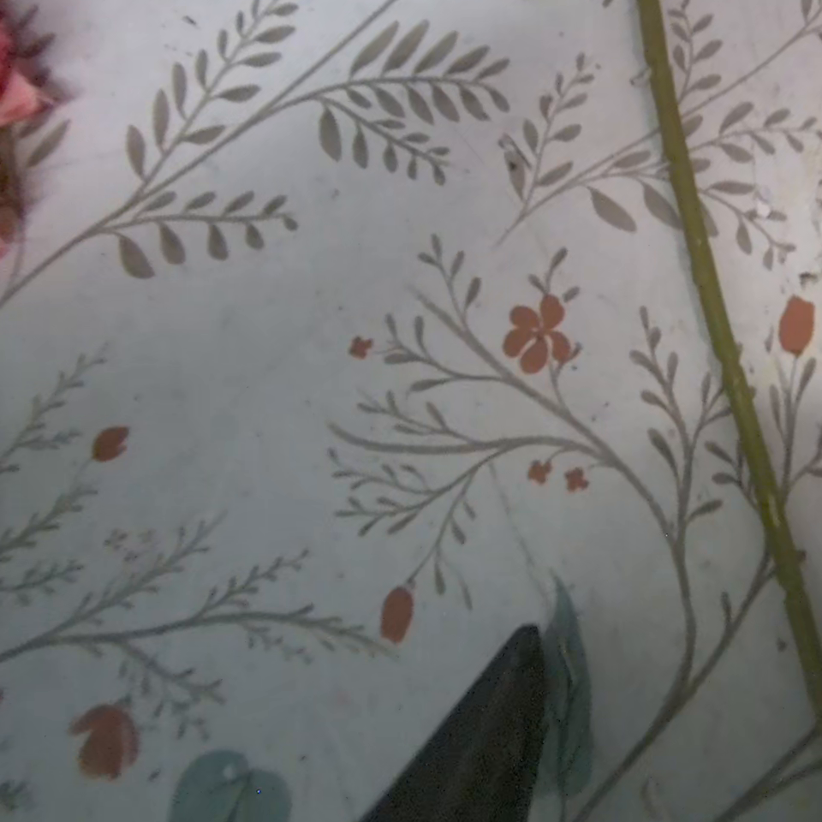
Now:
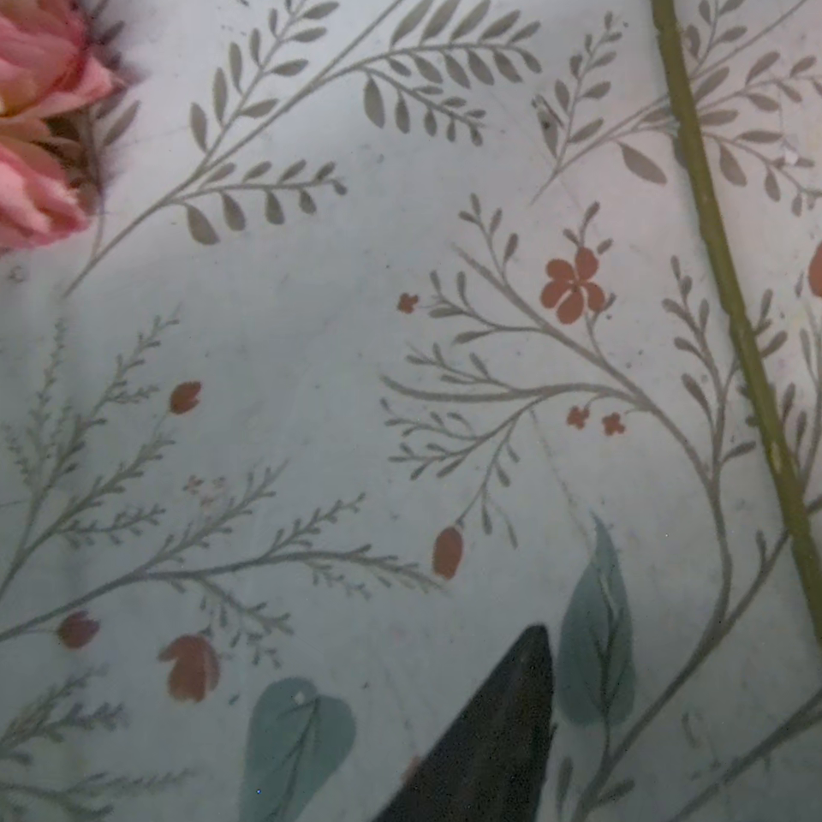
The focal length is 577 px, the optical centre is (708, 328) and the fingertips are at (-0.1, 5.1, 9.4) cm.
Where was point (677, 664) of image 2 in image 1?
[638, 731]
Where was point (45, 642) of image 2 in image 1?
out of view
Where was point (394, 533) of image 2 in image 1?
[339, 593]
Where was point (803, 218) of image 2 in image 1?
[774, 272]
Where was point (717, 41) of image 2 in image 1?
[691, 88]
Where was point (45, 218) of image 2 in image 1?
out of view
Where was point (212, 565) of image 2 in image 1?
[135, 628]
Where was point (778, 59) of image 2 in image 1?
[752, 110]
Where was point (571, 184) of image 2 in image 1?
[538, 228]
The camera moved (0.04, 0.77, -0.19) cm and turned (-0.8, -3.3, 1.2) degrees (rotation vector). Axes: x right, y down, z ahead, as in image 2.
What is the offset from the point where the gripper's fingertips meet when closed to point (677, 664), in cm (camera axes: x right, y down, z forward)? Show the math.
Same point in image 1: (638, 731)
Lens distortion: small
With the camera's turn undone = (638, 731) rotated by (0.8, 3.3, -1.2) degrees = (680, 718)
Disparity in y = 718 − 664 = 54 px
Pixels from centre = 718 − 328 = 390 px
Depth = (focal length × move down − pixels from centre × move ahead) ÷ disparity = (577 × 0.77 − 390 × (-0.19)) ÷ 54 = (444.29 − (-74.1)) ÷ 54 = 518.39 ÷ 54 = 9.6 cm
Right of the camera ≈ -0.5 cm
Down from the camera ≈ 5.2 cm
From the fingertips = (right, down, depth) − fingertips = (-0.5, 5.2, 9.6) − (-0.1, 5.1, 9.4) = (-0.4, 0.1, 0.2) cm
Between the fingers? yes
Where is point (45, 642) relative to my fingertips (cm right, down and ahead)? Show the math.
Same point in image 1: out of view, so can't triangulate
Estimated depth ≈ 11.0 cm
Right of the camera ≈ -12.7 cm
Down from the camera ≈ 5.6 cm
From the fingertips = (right, down, depth) − fingertips = (-12.7, 5.6, 11.0) − (-0.1, 5.1, 9.4) = (-12.6, 0.5, 1.6) cm
Between the fingers? no
